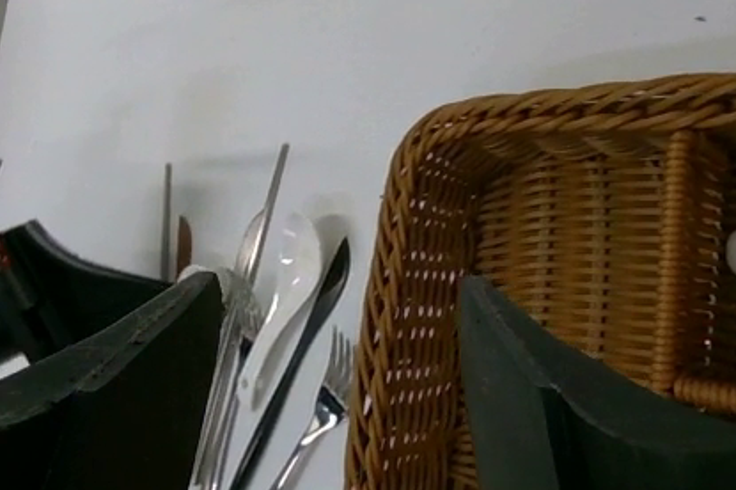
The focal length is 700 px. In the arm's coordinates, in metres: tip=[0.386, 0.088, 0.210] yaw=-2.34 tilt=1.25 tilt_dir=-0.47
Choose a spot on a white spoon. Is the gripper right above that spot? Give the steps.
White spoon: pixel (302, 254)
Going straight down, the gripper lands at: (650, 336)
Error right in the image ≈ -0.196 m
Error up in the image ≈ 0.057 m
Image right, in the arm's axes = (cos(yaw), sin(yaw)) = (cos(-2.34), sin(-2.34)) = (-0.696, -0.718)
Image up, in the arm's axes = (-sin(yaw), cos(yaw)) = (0.718, -0.696)
Move = error right × image right + error up × image up = -0.196 × (-0.696, -0.718) + 0.057 × (0.718, -0.696) = (0.177, 0.101) m
New position = tip + move = (0.386, 0.088) + (0.177, 0.101) = (0.563, 0.189) m
Length of the move = √(0.177² + 0.101²) = 0.204 m
Lined up (within 0.02 m)? 0.204 ≥ 0.02, so no
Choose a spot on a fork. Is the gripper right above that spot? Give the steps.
Fork: pixel (330, 410)
Going straight down, the gripper lands at: (650, 336)
Error right in the image ≈ -0.184 m
Error up in the image ≈ -0.033 m
Image right, in the arm's axes = (cos(yaw), sin(yaw)) = (cos(-2.34), sin(-2.34)) = (-0.696, -0.718)
Image up, in the arm's axes = (-sin(yaw), cos(yaw)) = (0.718, -0.696)
Move = error right × image right + error up × image up = -0.184 × (-0.696, -0.718) + (-0.033) × (0.718, -0.696) = (0.104, 0.155) m
New position = tip + move = (0.386, 0.088) + (0.104, 0.155) = (0.490, 0.243) m
Length of the move = √(0.104² + 0.155²) = 0.187 m
Lined up (within 0.02 m)? 0.187 ≥ 0.02, so no
